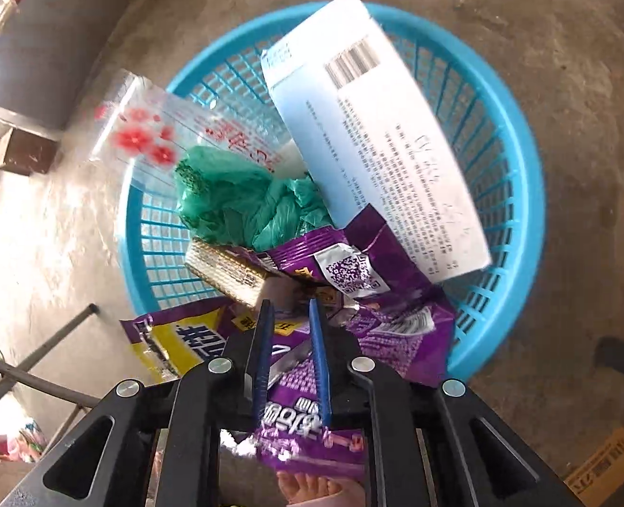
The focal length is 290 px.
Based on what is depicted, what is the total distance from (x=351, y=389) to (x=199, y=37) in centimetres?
68.2

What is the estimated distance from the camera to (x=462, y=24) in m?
0.303

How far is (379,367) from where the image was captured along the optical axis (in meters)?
0.077

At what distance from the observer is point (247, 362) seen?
81mm

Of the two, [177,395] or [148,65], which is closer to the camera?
[177,395]

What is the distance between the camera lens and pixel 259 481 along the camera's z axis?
1.176ft

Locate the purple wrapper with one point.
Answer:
(384, 325)

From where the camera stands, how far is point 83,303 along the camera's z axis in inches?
20.78

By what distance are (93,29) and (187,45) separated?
0.501 metres

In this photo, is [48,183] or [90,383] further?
[48,183]

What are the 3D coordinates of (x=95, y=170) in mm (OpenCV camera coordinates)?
(-520, -194, 544)

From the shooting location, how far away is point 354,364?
77 millimetres

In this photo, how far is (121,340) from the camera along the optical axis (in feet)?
1.544

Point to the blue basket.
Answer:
(518, 191)

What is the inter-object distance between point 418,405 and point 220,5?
757mm

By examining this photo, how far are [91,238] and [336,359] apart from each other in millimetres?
674

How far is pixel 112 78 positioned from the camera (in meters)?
0.574

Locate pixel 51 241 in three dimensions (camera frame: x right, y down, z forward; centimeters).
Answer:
(-77.6, -2.2, 61.6)

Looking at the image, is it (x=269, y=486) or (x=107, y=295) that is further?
(x=107, y=295)
